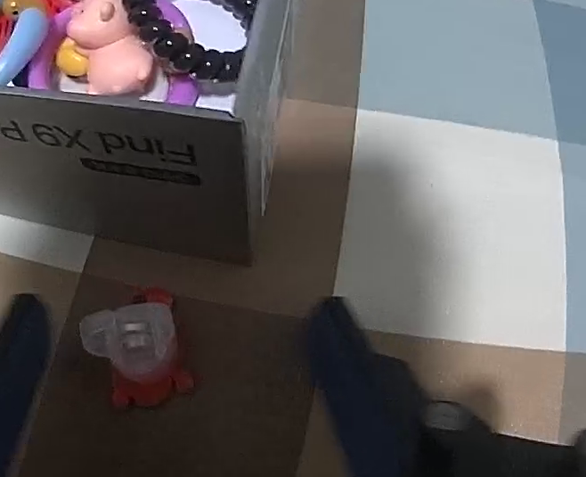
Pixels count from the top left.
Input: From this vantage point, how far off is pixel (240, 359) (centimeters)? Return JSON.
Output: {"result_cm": 12.7}
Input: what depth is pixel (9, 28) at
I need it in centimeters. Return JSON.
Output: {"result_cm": 15.5}
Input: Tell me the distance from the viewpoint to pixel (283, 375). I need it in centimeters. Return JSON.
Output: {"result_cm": 12.6}
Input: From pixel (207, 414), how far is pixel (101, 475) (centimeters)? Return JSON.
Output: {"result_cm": 2.9}
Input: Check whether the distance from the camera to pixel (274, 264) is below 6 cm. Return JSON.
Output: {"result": false}
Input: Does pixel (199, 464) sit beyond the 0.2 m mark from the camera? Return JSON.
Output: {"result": false}
